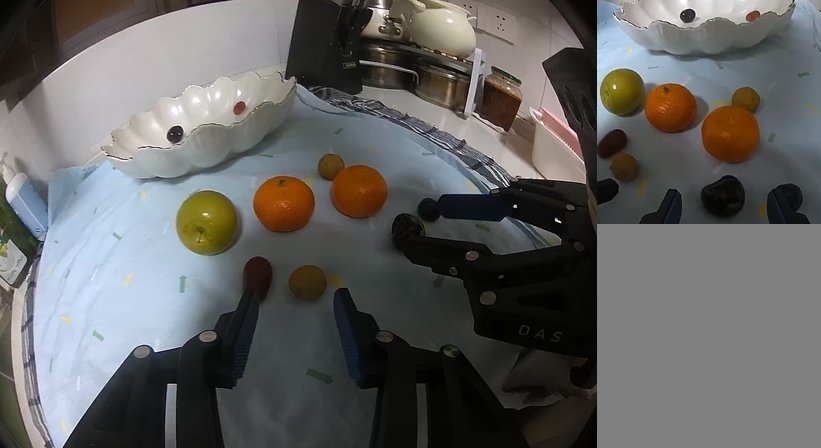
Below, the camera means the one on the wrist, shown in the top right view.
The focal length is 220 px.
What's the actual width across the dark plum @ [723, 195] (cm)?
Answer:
The dark plum @ [723, 195]: about 2.8 centimetres.
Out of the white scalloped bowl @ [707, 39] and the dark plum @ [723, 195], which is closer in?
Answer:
The dark plum sits closer.
